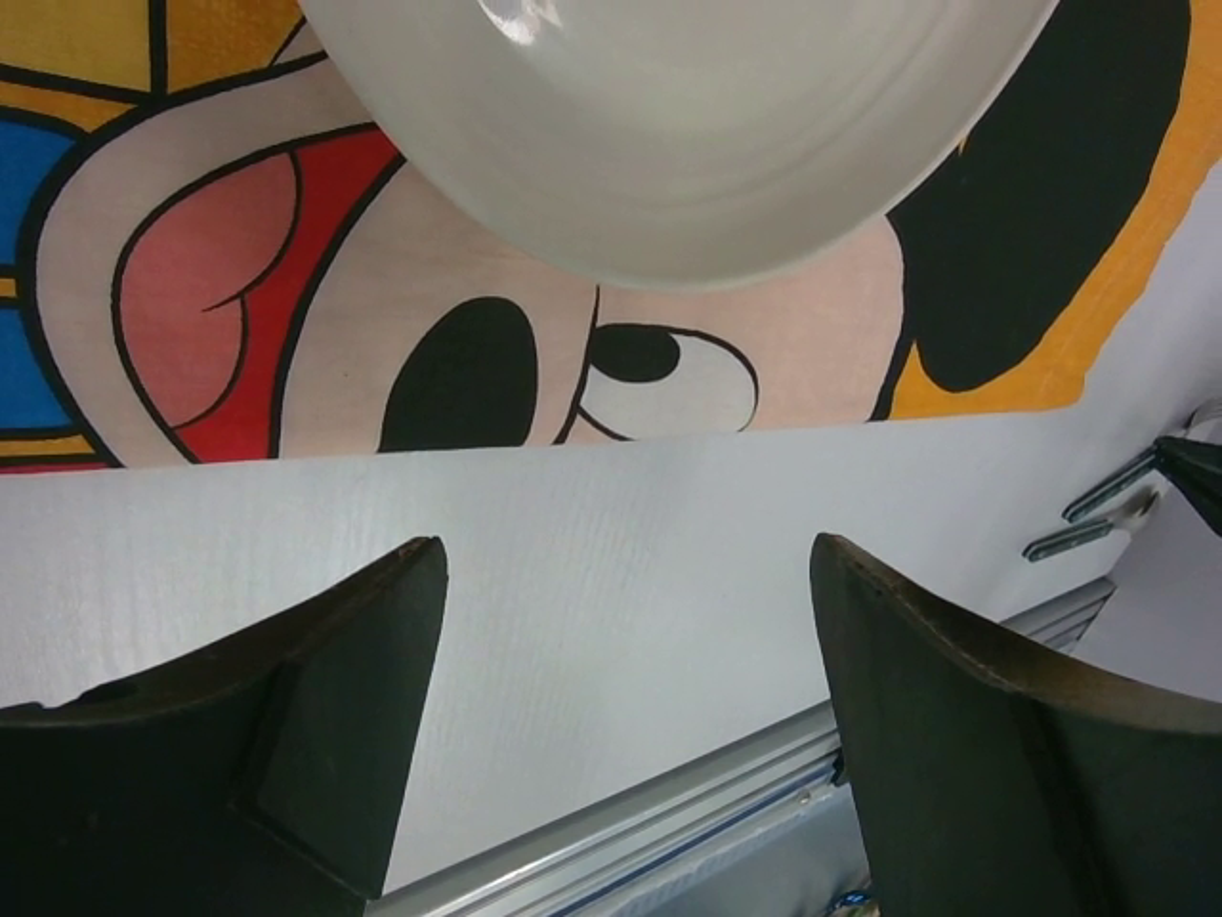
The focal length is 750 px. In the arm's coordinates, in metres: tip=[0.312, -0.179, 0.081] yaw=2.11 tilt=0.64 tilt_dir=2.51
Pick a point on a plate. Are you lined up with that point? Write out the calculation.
Plate: at (655, 144)
Spot straight below the gripper: (484, 410)
Error right in the picture ≈ 0.048 m
Error up in the picture ≈ 0.060 m
Picture right, in the arm's axes = (cos(yaw), sin(yaw)) = (cos(2.11), sin(2.11)) = (-0.513, 0.858)
Picture up, in the arm's axes = (-sin(yaw), cos(yaw)) = (-0.858, -0.513)
Move = error right × picture right + error up × picture up = 0.048 × (-0.513, 0.858) + 0.060 × (-0.858, -0.513) = (-0.076, 0.010) m
Target = tip + move = (0.312, -0.179) + (-0.076, 0.010) = (0.236, -0.169) m
Distance to move = √((-0.076)² + 0.010²) = 0.077 m
Lined up (within 0.02 m)? 0.077 ≥ 0.02, so no
